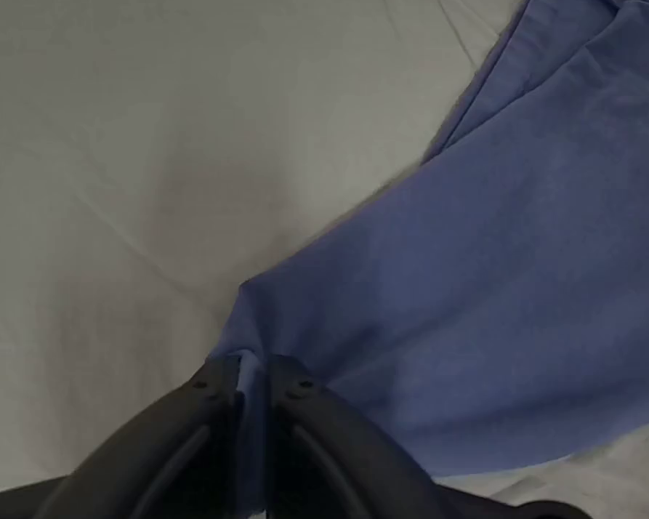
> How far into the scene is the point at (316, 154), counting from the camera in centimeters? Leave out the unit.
13.8
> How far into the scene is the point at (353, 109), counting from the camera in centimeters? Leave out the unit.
14.7
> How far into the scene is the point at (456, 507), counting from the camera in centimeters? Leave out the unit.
6.7
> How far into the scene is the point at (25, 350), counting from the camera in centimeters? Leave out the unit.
11.2
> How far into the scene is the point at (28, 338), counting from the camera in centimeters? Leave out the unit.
11.2
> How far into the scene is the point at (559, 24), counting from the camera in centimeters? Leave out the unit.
20.3
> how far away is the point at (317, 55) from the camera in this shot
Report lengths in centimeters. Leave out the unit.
15.5
